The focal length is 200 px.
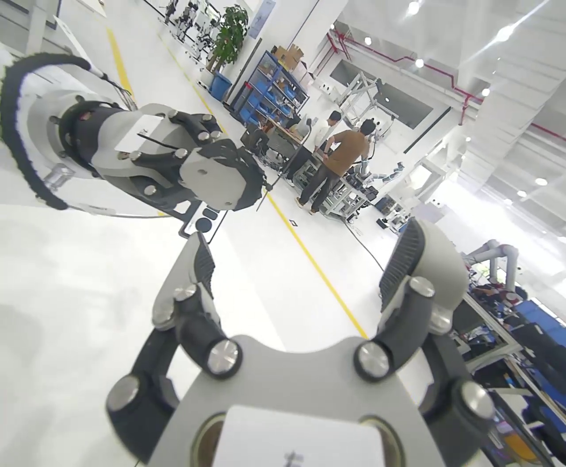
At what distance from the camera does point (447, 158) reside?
5.934 meters

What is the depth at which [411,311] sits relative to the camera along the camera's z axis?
64 millimetres

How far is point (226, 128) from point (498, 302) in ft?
16.968

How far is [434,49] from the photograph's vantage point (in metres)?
4.311

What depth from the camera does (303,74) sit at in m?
4.730

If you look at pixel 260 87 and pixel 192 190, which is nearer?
pixel 192 190

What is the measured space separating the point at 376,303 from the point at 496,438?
154.1 centimetres

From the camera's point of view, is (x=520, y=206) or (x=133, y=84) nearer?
(x=133, y=84)

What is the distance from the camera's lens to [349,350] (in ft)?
0.188

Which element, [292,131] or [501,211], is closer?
[292,131]

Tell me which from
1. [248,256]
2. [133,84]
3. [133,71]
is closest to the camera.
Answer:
[248,256]

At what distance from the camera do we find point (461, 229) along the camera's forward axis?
5.391m

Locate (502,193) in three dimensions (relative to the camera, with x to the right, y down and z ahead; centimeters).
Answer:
(533.8, -64.0, 518.2)

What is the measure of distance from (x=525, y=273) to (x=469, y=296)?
3060mm

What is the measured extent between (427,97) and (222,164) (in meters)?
7.222

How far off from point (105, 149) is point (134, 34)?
5.664 m

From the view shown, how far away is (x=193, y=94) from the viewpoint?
3.776 metres

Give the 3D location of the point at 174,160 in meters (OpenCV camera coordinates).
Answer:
(-0.083, -0.038, 0.130)

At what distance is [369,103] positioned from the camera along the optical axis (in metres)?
4.407

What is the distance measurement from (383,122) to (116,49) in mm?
5036

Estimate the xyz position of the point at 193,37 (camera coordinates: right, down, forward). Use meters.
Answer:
(-2.652, -4.521, 4.925)

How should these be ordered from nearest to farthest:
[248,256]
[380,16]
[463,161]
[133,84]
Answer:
[248,256]
[133,84]
[380,16]
[463,161]

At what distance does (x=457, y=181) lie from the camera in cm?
595.2
